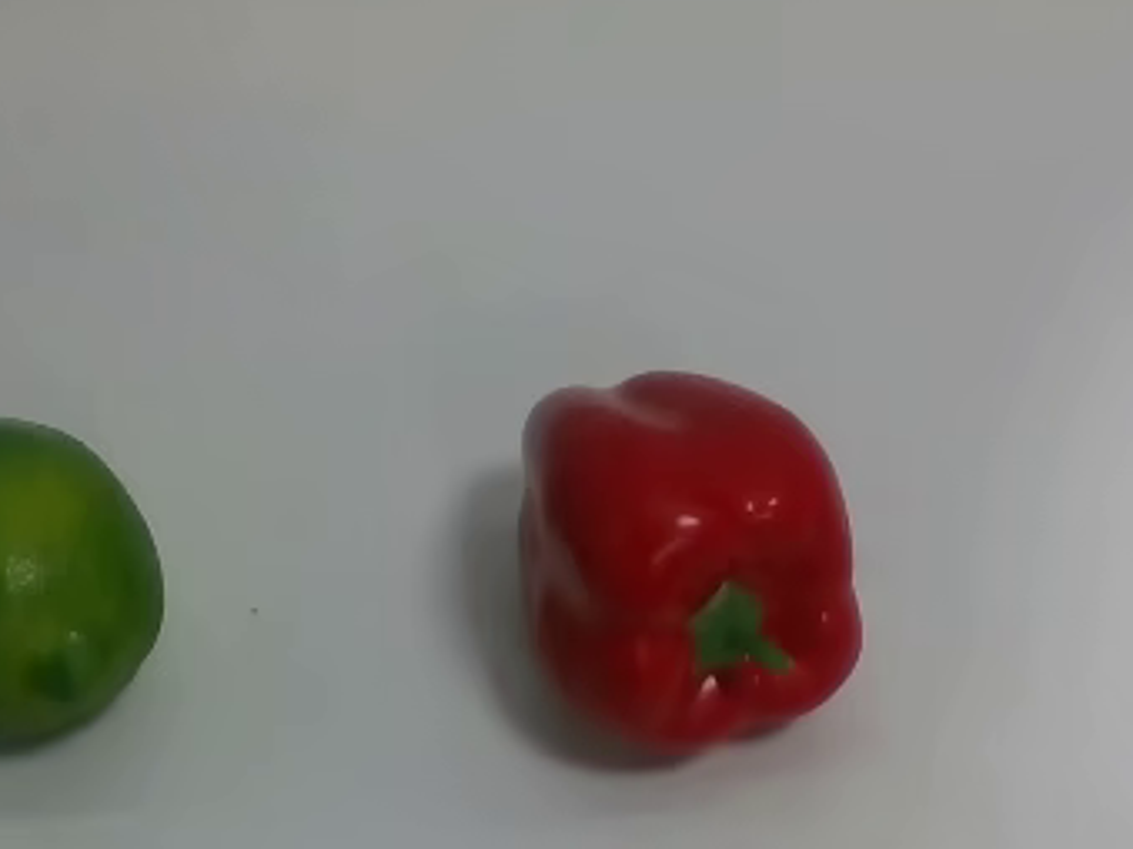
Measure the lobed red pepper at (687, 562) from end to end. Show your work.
Real size ≈ 8.6 cm
Opposite edges: (663, 372), (710, 743)
Size in the image = sqrt((710 - 663)^2 + (743 - 372)^2) = 374 px
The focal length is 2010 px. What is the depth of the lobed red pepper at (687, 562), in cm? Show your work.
Distance from the camera = focal length * real size / size in the image = 2010 * 8.6 / 374 = 46.2 cm
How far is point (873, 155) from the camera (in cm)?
59.0
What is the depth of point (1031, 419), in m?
0.525
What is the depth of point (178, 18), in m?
0.624
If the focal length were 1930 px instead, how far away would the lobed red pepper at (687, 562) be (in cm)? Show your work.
Distance from the camera = focal length * real size / size in the image = 1930 * 8.6 / 374 = 44.4 cm
